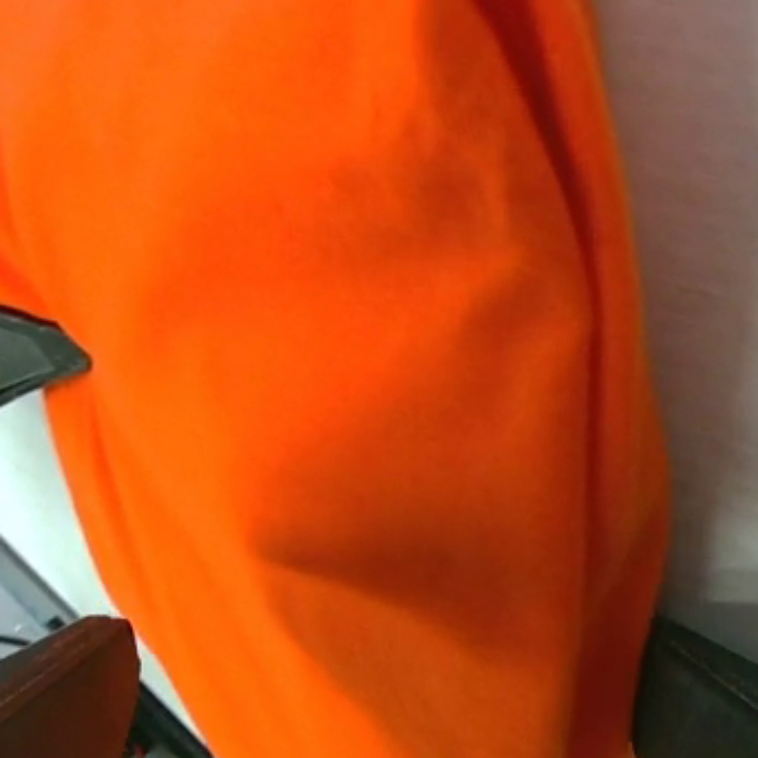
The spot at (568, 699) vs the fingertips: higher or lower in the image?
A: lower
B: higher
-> A
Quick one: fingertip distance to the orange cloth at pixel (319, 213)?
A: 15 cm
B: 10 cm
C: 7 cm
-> C
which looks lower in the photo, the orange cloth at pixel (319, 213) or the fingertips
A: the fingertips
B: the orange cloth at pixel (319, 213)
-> A
